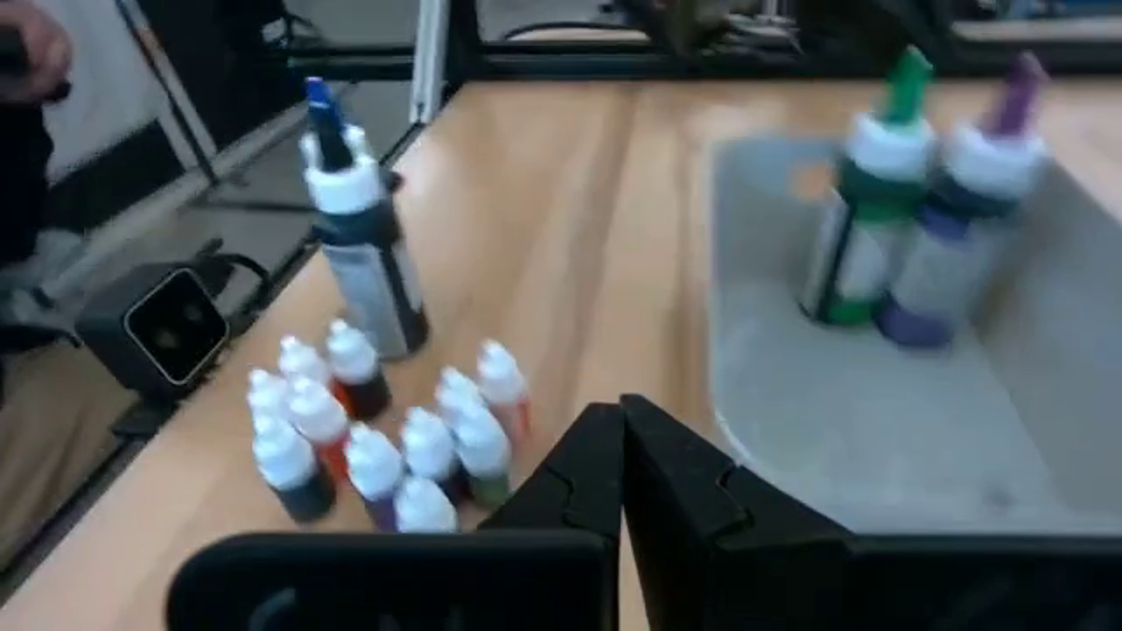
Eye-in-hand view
[request] Someone faces the lens and wants the purple-tipped bottle at pixel (984, 184). Starting from the white cap at pixel (423, 505), which way should they reach, their right or left?
[reply] left
[request] Which half of the picture would contain the green-tipped bottle at pixel (889, 146), right or left, after a flip that keeps the left and right edges where they are?
[reply] right
[request] If rows were numbered upward starting from the bottom edge, which of the white cap at pixel (423, 505) or the purple-tipped bottle at pixel (984, 184) would be in a higher-numbered row?
[reply] the purple-tipped bottle
[request] If this photo were flipped upside down, would the green-tipped bottle at pixel (889, 146) appear above the white cap at pixel (423, 505)?
[reply] no
[request] Held up as a printed transparency and seen from its reverse side, which side of the white cap at pixel (423, 505) would the purple-tipped bottle at pixel (984, 184) be on, right or left?
[reply] left
